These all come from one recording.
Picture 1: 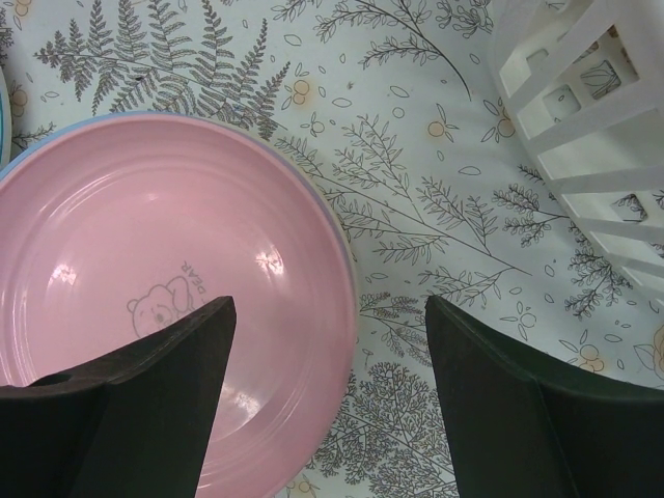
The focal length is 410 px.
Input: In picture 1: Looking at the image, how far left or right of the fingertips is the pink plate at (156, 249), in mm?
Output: left: 92 mm
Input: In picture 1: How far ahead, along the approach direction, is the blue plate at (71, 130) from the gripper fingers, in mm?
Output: approx. 90 mm
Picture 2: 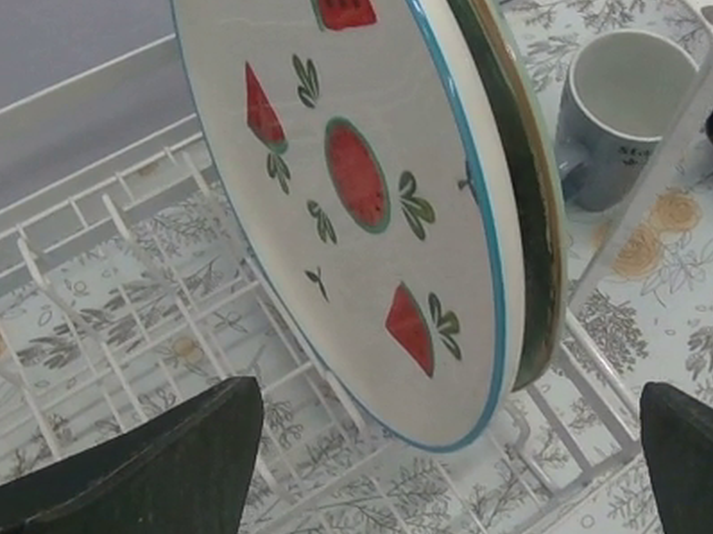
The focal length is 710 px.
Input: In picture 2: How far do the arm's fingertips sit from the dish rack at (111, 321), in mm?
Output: approx. 283 mm
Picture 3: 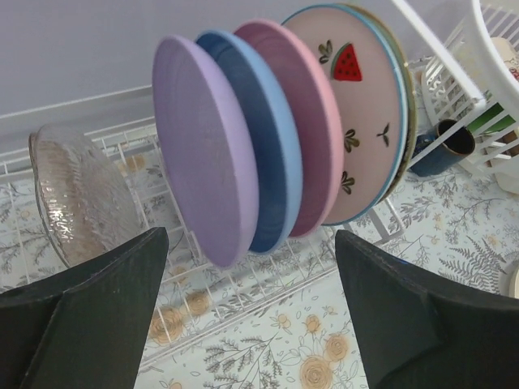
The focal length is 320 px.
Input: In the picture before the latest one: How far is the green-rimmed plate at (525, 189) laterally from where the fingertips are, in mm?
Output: right: 17 mm
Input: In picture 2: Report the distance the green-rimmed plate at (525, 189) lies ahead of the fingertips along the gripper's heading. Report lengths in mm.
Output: approx. 38 mm
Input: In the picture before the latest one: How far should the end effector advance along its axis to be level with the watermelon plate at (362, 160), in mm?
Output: approx. 95 mm
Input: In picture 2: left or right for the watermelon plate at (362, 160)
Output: left
